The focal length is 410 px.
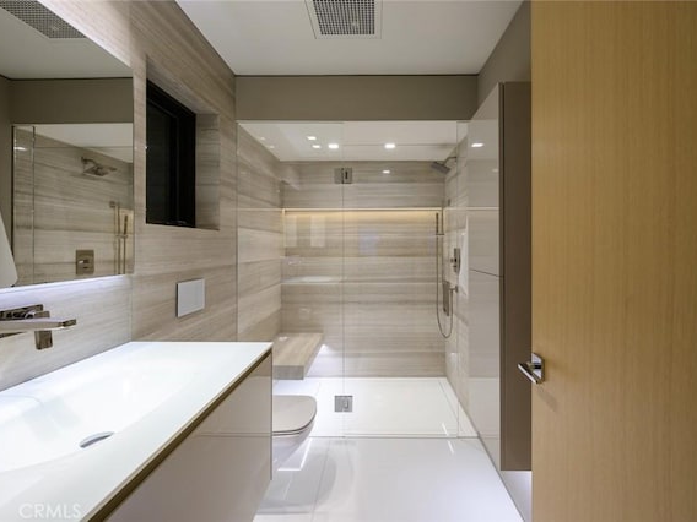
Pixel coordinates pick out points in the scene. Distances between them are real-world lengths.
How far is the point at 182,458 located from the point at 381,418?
2.28 metres

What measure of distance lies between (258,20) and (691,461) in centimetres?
237

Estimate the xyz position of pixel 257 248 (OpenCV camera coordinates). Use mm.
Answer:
(-651, -92, 2960)

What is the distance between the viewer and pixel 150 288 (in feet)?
5.67

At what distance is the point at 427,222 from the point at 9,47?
8.43ft

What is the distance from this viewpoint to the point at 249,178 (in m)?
2.88

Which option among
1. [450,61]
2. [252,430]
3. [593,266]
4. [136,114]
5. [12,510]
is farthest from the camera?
[450,61]

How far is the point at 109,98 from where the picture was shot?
57.2 inches

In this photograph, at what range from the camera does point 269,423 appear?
5.15 ft

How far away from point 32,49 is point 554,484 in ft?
5.99

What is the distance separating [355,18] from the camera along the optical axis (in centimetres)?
207

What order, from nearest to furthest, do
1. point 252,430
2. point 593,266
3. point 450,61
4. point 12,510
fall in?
point 12,510 → point 593,266 → point 252,430 → point 450,61

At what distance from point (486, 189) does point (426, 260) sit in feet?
4.29

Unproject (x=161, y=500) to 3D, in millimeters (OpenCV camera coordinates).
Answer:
(-351, 450, 783)

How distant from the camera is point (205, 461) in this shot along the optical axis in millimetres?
983

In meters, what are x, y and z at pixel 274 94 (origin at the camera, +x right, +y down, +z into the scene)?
(-0.50, -1.12, 2.79)

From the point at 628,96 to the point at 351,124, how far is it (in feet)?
7.22

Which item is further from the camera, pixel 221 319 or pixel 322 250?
pixel 322 250

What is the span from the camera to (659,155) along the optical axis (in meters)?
0.68

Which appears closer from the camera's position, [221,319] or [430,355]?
[221,319]

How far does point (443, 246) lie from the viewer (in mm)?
3097

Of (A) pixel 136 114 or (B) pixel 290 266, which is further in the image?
(B) pixel 290 266

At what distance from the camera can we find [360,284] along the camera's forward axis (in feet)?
10.4
